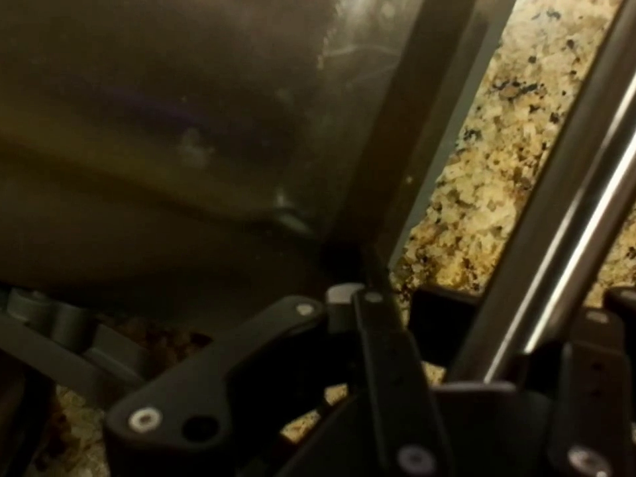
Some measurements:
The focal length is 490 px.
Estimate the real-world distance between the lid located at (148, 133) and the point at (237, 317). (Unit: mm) Straight line: 63 mm.
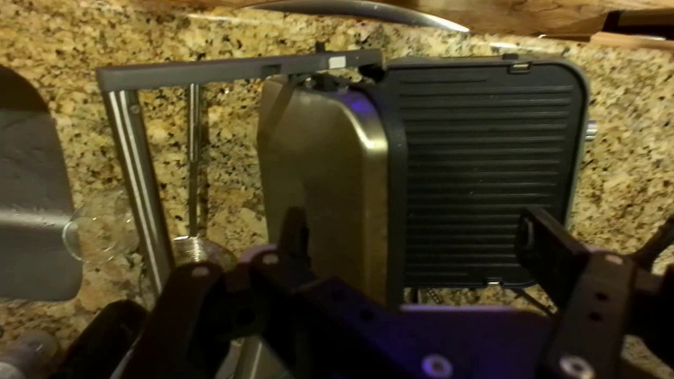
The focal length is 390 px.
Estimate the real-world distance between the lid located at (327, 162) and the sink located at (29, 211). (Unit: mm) Straight line: 900 mm.
